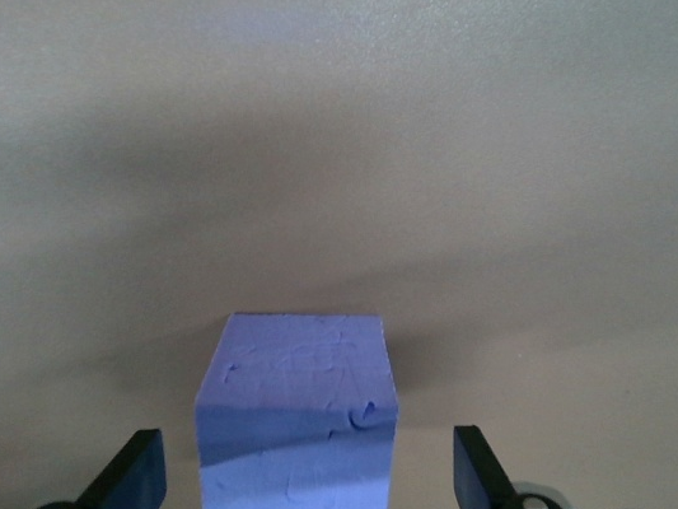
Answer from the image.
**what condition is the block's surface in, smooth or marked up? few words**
marked up, with small dents and creases

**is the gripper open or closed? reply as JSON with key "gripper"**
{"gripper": "open"}

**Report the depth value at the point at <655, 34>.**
16.6 cm

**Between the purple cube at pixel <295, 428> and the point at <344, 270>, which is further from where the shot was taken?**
The point at <344, 270>

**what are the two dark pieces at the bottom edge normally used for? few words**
gripping and holding objects

